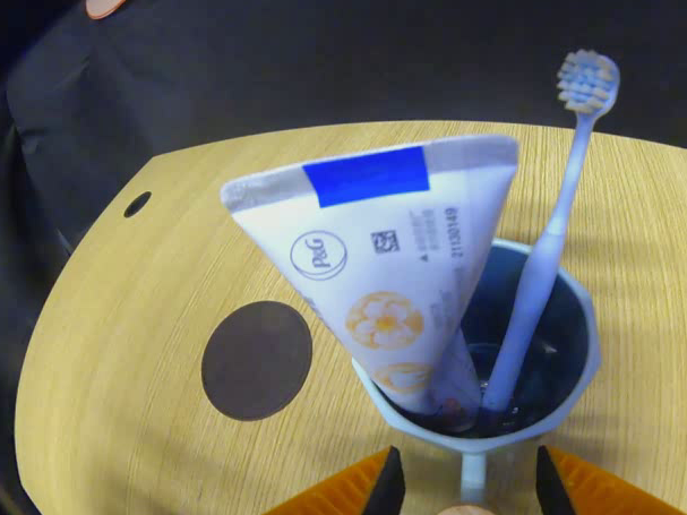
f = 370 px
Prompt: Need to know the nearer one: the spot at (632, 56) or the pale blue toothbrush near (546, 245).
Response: The pale blue toothbrush near (546, 245) is nearer the lens.

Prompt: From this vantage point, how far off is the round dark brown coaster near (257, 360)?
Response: Looks like 25.0 cm.

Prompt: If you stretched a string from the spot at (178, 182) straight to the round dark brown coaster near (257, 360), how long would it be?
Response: approx 39.1 cm

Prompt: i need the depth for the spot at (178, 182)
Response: I'd estimate 51.2 cm.

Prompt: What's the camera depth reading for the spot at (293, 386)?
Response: Close to 22.6 cm.

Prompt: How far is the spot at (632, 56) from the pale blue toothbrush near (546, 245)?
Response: The distance is about 26.4 cm.

